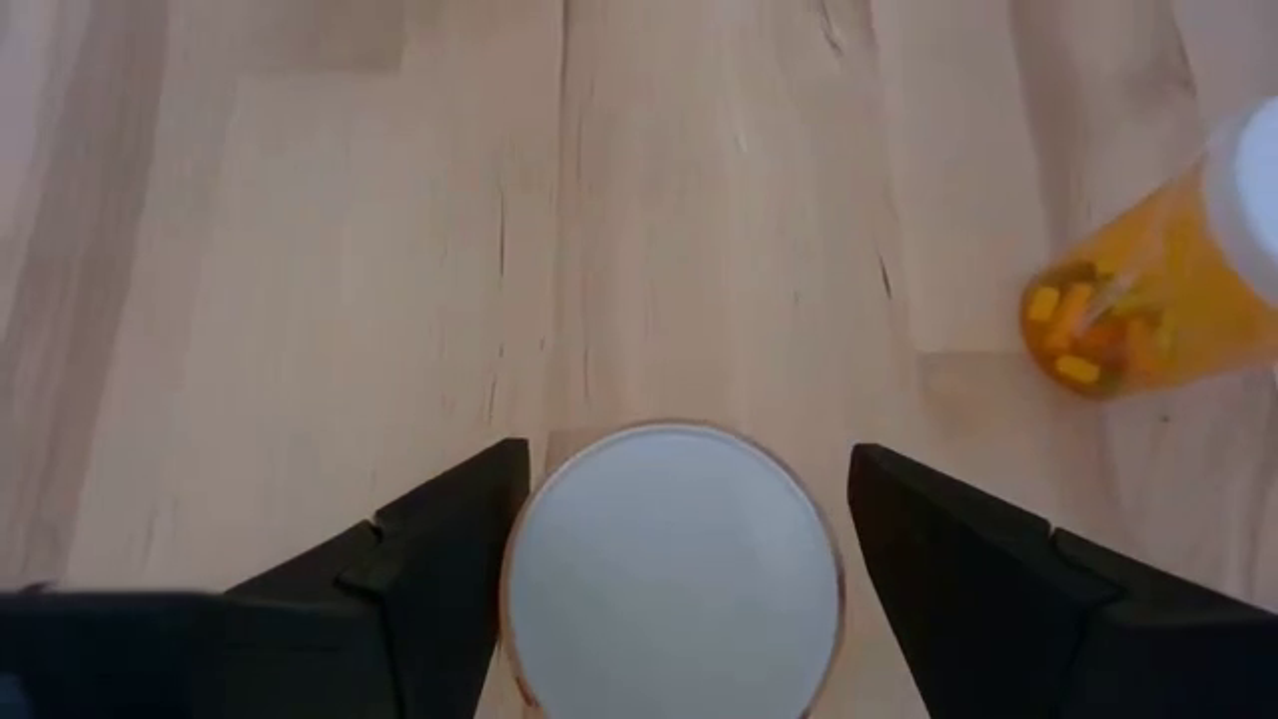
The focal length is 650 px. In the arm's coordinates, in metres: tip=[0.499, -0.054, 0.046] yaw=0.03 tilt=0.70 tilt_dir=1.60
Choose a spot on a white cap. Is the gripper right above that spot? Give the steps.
White cap: at (1241, 180)
Spot straight below the gripper: (703, 479)
Error right in the picture ≈ 0.089 m
Error up in the picture ≈ 0.045 m
Picture right, in the arm's axes = (cos(yaw), sin(yaw)) = (cos(0.03), sin(0.03)) = (1.000, 0.030)
Picture up, in the arm's axes = (-sin(yaw), cos(yaw)) = (-0.030, 1.000)
Move = error right × picture right + error up × picture up = 0.089 × (1.000, 0.030) + 0.045 × (-0.030, 1.000) = (0.088, 0.048) m
New position = tip + move = (0.499, -0.054) + (0.088, 0.048) = (0.587, -0.006) m
Distance to move = √(0.088² + 0.048²) = 0.100 m
Lined up (within 0.02 m)? 0.100 ≥ 0.02, so no
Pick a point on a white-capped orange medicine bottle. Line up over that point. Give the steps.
White-capped orange medicine bottle: at (1151, 308)
Spot straight below the gripper: (703, 479)
Error right in the picture ≈ 0.094 m
Error up in the picture ≈ 0.036 m
Picture right, in the arm's axes = (cos(yaw), sin(yaw)) = (cos(0.03), sin(0.03)) = (1.000, 0.030)
Picture up, in the arm's axes = (-sin(yaw), cos(yaw)) = (-0.030, 1.000)
Move = error right × picture right + error up × picture up = 0.094 × (1.000, 0.030) + 0.036 × (-0.030, 1.000) = (0.093, 0.039) m
New position = tip + move = (0.499, -0.054) + (0.093, 0.039) = (0.592, -0.015) m
Distance to move = √(0.093² + 0.039²) = 0.101 m
Lined up to begin with (within 0.02 m)? 0.101 ≥ 0.02, so no
